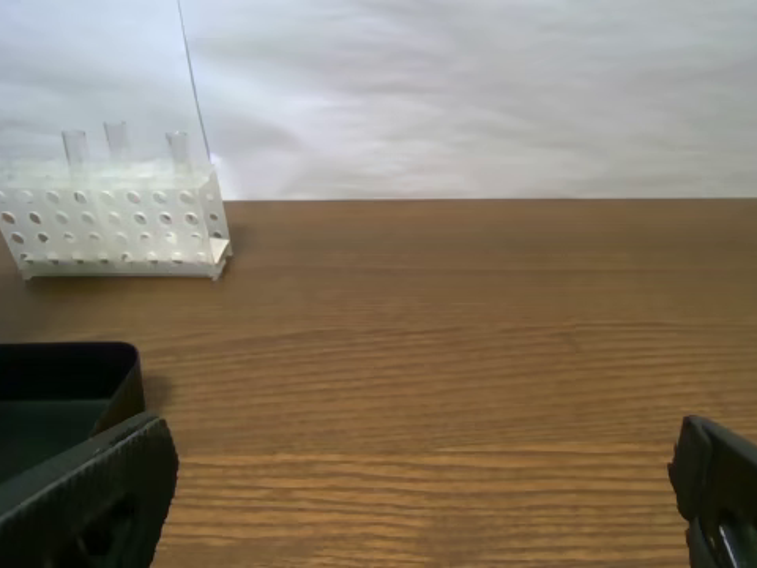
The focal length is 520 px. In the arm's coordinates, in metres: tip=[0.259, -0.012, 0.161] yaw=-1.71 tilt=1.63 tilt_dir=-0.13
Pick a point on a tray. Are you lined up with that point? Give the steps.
Tray: pixel (13, 414)
Where the gripper would land if lowered vertically: below the image
Error right in the image ≈ -0.271 m
Error up in the image ≈ 0.151 m
Image right, in the arm's axes = (cos(yaw), sin(yaw)) = (cos(-1.71), sin(-1.71)) = (-0.139, -0.990)
Image up, in the arm's axes = (-sin(yaw), cos(yaw)) = (0.990, -0.139)
Move = error right × image right + error up × image up = -0.271 × (-0.139, -0.990) + 0.151 × (0.990, -0.139) = (0.187, 0.247) m
Target = tip + move = (0.259, -0.012) + (0.187, 0.247) = (0.446, 0.235) m
Length of the move = √(0.187² + 0.247²) = 0.310 m
Lined up (within 0.02 m)? 0.310 ≥ 0.02, so no
